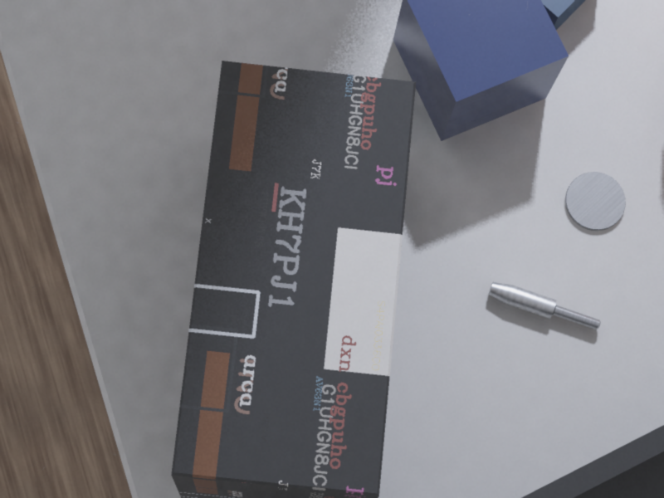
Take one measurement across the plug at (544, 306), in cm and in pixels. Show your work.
Real span ≈ 4.2 cm
Opposite edges: (490, 288), (599, 324)
Span in pixels = √((599 − 490)² + (324 − 288)²) = 115 px
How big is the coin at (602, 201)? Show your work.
Real span ≈ 2.3 cm
Opposite edges: (565, 201), (625, 201)
Span in pixels = 625 − 565 = 60 px
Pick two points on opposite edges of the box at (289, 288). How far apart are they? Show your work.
Real span ≈ 6.4 cm
Opposite edges: (195, 278), (396, 300)
Span in pixels = √((396 − 195)² + (300 − 278)²) = 202 px
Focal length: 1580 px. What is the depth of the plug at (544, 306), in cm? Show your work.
Depth = focal length × real span / span in pixels = 1580 × 4.2 / 115 = 57.7 cm
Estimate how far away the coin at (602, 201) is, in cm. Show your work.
Depth = focal length × real span / span in pixels = 1580 × 2.3 / 60 = 60.6 cm
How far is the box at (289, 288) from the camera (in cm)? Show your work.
Depth = focal length × real span / span in pixels = 1580 × 6.4 / 202 = 50.1 cm
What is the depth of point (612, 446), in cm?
57.3
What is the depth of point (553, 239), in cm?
59.1
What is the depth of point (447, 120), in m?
0.576
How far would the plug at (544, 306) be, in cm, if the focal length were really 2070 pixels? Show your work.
Depth = focal length × real span / span in pixels = 2070 × 4.2 / 115 = 75.6 cm
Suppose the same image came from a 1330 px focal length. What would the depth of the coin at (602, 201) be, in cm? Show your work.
Depth = focal length × real span / span in pixels = 1330 × 2.3 / 60 = 51.0 cm
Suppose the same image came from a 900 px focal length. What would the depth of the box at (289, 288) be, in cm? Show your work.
Depth = focal length × real span / span in pixels = 900 × 6.4 / 202 = 28.5 cm
